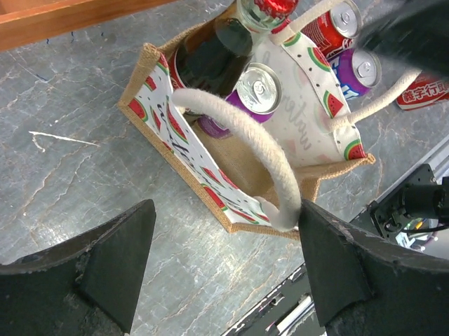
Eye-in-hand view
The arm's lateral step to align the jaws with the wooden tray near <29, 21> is 188 mm to the left.
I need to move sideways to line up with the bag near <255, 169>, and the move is 42 mm to the right.
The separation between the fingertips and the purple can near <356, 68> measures 291 mm.
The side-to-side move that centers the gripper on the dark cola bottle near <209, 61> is 10 mm to the left.
